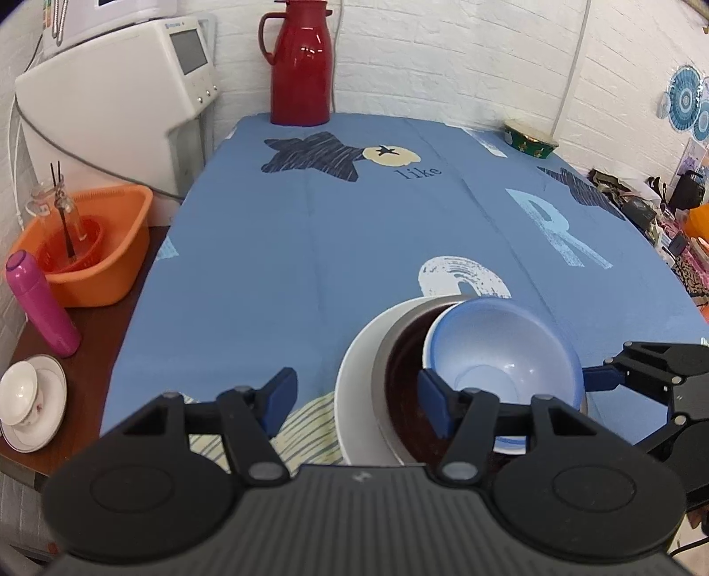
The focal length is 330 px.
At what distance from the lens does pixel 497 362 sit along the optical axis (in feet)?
0.69

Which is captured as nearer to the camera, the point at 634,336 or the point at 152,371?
the point at 152,371

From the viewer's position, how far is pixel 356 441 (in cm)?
17.3

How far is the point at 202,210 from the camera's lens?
376 millimetres

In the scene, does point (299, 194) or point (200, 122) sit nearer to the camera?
point (299, 194)

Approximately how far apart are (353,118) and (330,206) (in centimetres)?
41.7

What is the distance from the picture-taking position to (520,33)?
0.59 m

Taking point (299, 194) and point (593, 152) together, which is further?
point (593, 152)

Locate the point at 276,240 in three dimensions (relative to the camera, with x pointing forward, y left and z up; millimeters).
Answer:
(348, 98, 59)

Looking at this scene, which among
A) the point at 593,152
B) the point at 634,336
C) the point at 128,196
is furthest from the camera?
the point at 593,152

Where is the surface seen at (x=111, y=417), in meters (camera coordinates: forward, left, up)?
(0.186, 0.197, -0.095)

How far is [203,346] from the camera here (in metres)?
0.25

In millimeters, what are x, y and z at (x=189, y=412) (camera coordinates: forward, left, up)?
(84, 52, -35)

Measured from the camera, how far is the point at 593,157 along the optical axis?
878mm

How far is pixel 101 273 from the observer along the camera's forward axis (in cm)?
38.7

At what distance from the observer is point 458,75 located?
681mm

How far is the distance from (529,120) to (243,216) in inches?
33.55

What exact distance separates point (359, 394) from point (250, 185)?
1.149ft

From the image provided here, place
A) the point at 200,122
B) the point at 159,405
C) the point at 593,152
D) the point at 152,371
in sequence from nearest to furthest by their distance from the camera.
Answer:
the point at 159,405 → the point at 152,371 → the point at 200,122 → the point at 593,152

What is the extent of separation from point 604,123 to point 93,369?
1.45 metres

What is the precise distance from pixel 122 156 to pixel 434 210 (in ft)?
1.98

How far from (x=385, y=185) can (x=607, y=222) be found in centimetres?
46.1

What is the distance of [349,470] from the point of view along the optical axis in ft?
0.19
